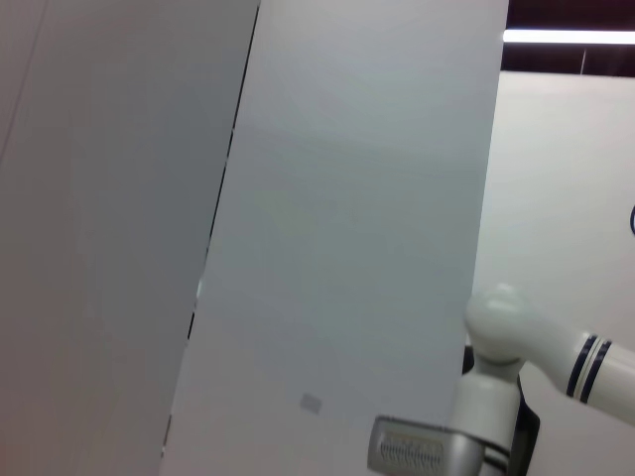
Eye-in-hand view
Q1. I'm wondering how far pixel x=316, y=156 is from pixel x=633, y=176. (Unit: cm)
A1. 231.2 centimetres

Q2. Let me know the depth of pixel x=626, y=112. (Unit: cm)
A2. 285.4 centimetres

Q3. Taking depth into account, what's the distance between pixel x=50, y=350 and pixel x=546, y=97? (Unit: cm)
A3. 281.1 centimetres

